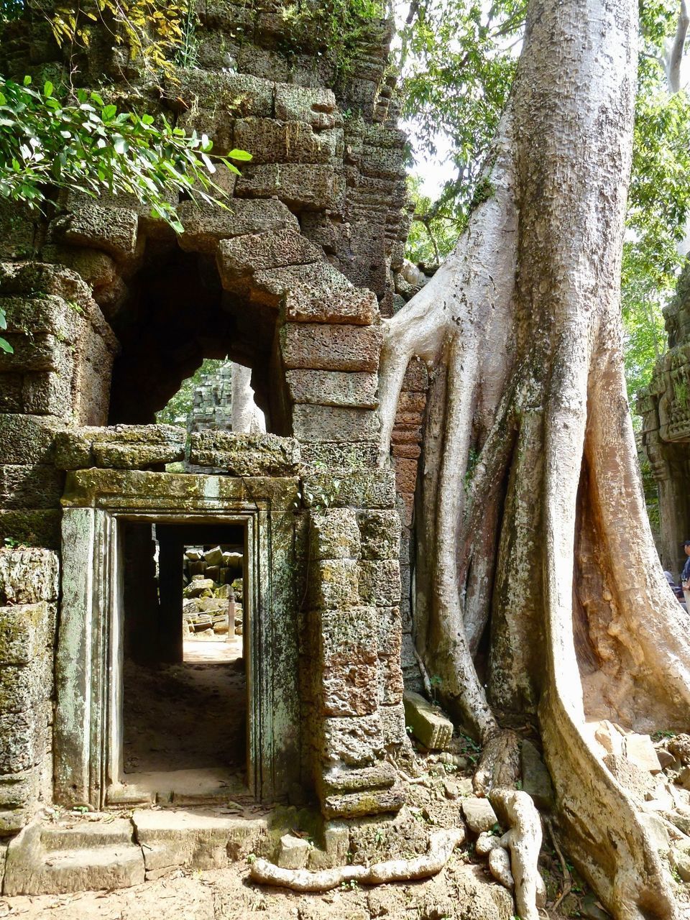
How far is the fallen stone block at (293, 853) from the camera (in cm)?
293.0
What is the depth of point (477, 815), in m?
3.273
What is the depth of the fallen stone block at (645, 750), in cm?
379.7
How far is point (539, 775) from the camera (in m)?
3.598
